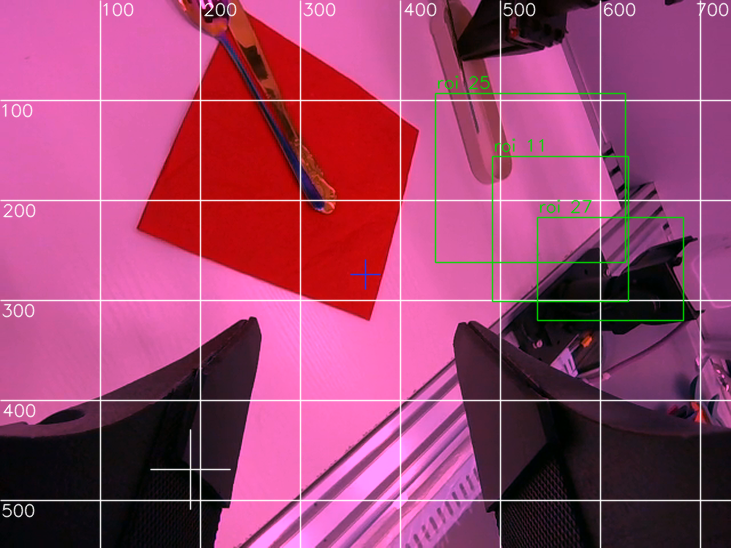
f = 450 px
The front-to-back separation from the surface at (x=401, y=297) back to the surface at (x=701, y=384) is 28.6 cm.
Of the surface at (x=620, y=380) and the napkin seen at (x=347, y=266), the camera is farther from the surface at (x=620, y=380).
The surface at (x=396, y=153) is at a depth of 43.1 cm.
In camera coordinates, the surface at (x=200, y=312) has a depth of 32.2 cm.
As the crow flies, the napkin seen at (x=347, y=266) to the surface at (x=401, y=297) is 6.4 cm.
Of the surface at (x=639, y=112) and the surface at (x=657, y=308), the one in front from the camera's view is the surface at (x=657, y=308).
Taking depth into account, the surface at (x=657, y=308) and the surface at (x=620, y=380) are 22.1 cm apart.
